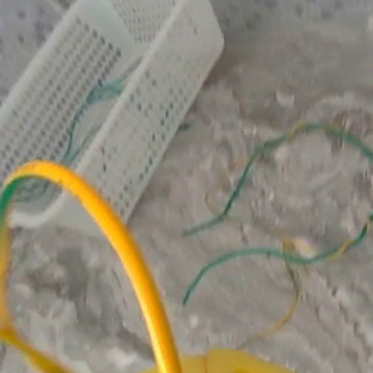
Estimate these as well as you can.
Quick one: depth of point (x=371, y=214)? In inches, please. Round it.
About 18 in.
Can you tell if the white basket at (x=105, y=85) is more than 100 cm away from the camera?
No.
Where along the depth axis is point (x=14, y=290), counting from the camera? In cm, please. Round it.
It's roughly 71 cm from the lens.
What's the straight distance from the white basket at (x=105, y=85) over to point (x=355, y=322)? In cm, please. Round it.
approx 53 cm
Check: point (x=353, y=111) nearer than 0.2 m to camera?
No.
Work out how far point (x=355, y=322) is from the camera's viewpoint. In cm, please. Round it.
Somewhere near 42 cm.
